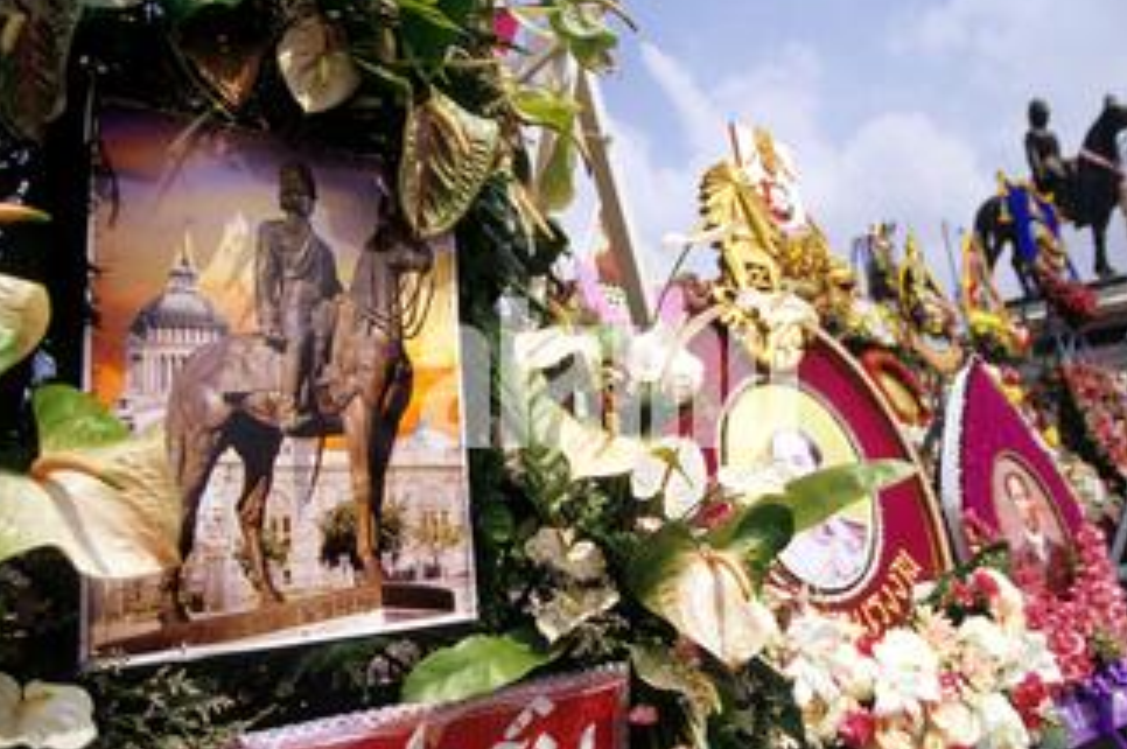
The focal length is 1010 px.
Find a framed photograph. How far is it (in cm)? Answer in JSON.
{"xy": [274, 393], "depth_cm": 86.2}
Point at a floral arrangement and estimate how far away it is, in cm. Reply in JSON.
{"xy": [929, 729], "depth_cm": 118.6}
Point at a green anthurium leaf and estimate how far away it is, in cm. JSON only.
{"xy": [15, 516], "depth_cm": 64.6}
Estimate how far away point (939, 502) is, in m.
1.697
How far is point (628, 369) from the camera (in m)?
1.152
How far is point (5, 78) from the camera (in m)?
0.733
